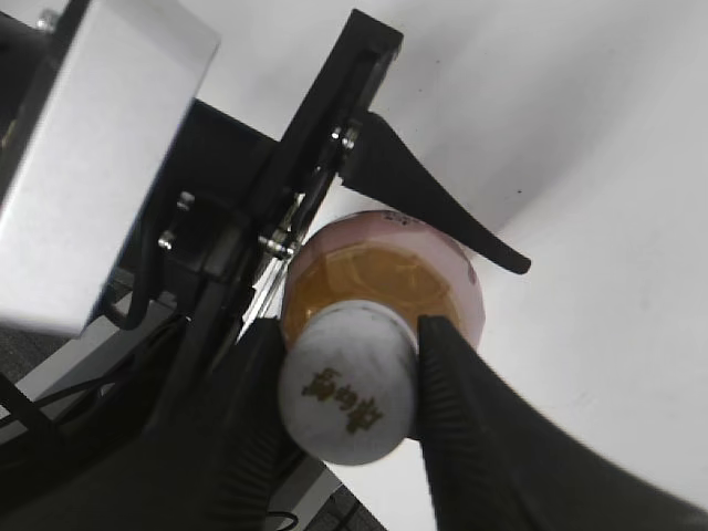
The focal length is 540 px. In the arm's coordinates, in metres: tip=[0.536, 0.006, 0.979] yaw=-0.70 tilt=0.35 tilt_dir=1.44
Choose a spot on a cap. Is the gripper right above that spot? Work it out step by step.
Cap: at (345, 385)
Where the gripper would land: (351, 359)
Offset right in the image ≈ 0.001 m
Offset up in the image ≈ -0.002 m
Image right, in the arm's axes = (cos(yaw), sin(yaw)) = (cos(-0.70), sin(-0.70)) = (0.765, -0.644)
Image up, in the arm's axes = (-sin(yaw), cos(yaw)) = (0.644, 0.765)
Move = offset right × image right + offset up × image up = 0.001 × (0.765, -0.644) + (-0.002) × (0.644, 0.765) = (-0.001, -0.002) m
Target = tip + move = (0.536, 0.006) + (-0.001, -0.002) = (0.535, 0.004) m
Length of the move = √((-0.001)² + (-0.002)²) = 0.002 m
Lined up (within 0.02 m)? 0.002 < 0.02, so yes
